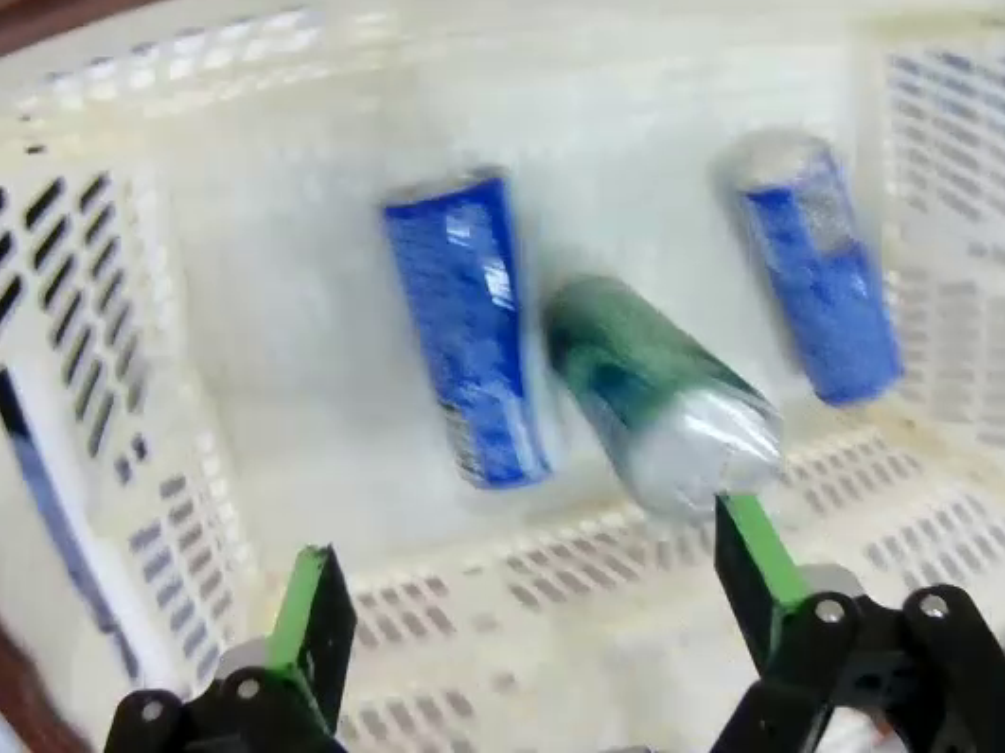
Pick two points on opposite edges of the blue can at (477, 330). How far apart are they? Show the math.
Actual size ≈ 4.3 cm
Opposite edges: (420, 343), (526, 321)
Apparent size = √((526 − 420)² + (343 − 321)²) = 108 px
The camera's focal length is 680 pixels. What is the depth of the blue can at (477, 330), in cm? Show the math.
Distance = focal length × actual size / apparent size = 680 × 4.3 / 108 = 27.1 cm
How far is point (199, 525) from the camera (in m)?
0.254
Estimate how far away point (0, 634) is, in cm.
10.6
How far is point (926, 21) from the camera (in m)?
0.259
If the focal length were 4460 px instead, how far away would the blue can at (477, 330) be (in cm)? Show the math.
Distance = focal length × actual size / apparent size = 4460 × 4.3 / 108 = 177.6 cm
